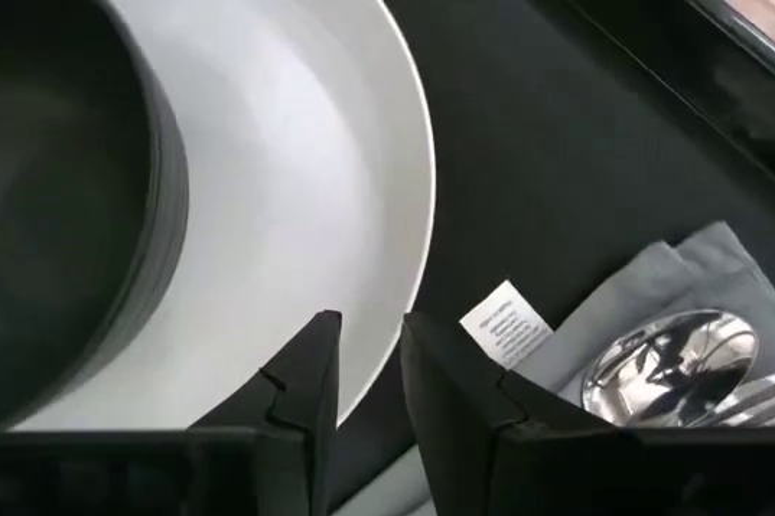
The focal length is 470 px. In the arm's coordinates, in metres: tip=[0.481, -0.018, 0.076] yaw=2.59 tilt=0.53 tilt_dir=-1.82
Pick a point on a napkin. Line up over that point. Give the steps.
Napkin: pixel (720, 260)
Where the gripper would land: (392, 334)
Error right in the picture ≈ 0.120 m
Error up in the picture ≈ 0.026 m
Picture right, in the arm's axes = (cos(yaw), sin(yaw)) = (cos(2.59), sin(2.59)) = (-0.852, 0.524)
Picture up, in the arm's axes = (-sin(yaw), cos(yaw)) = (-0.524, -0.852)
Move = error right * picture right + error up * picture up = 0.120 * (-0.852, 0.524) + 0.026 * (-0.524, -0.852) = (-0.116, 0.041) m
Target = tip + move = (0.481, -0.018) + (-0.116, 0.041) = (0.365, 0.023) m
Length of the move = sqrt((-0.116)^2 + 0.041^2) = 0.123 m
Lined up before the move (within 0.02 m)? 0.123 >= 0.02, so no
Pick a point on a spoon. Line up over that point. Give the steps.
Spoon: pixel (670, 361)
Where the gripper would land: (392, 334)
Error right in the picture ≈ 0.098 m
Error up in the picture ≈ -0.010 m
Picture right, in the arm's axes = (cos(yaw), sin(yaw)) = (cos(2.59), sin(2.59)) = (-0.852, 0.524)
Picture up, in the arm's axes = (-sin(yaw), cos(yaw)) = (-0.524, -0.852)
Move = error right * picture right + error up * picture up = 0.098 * (-0.852, 0.524) + (-0.010) * (-0.524, -0.852) = (-0.078, 0.060) m
Target = tip + move = (0.481, -0.018) + (-0.078, 0.060) = (0.403, 0.042) m
Length of the move = sqrt((-0.078)^2 + 0.060^2) = 0.098 m
Lined up before the move (within 0.02 m)? 0.098 >= 0.02, so no
